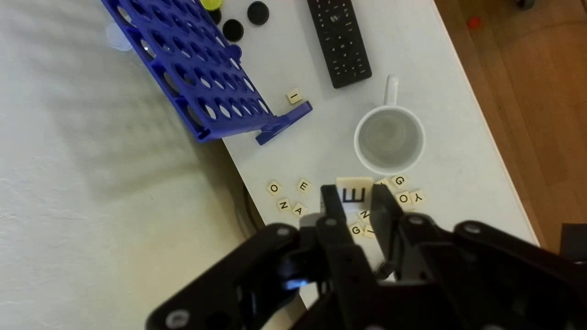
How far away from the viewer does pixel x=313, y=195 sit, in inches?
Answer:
about 20.7 in
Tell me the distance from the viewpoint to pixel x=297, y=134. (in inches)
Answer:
about 20.3 in
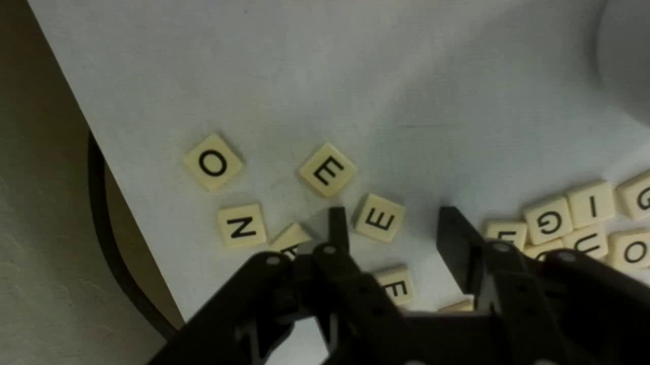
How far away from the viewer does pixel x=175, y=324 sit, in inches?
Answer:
about 7.6 in
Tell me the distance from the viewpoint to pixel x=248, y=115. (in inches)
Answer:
about 6.0 in
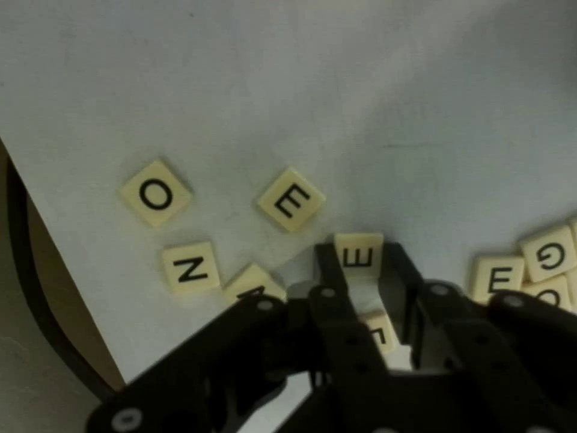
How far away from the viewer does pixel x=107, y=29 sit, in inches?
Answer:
about 5.5 in
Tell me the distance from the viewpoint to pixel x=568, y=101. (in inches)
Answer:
about 6.0 in
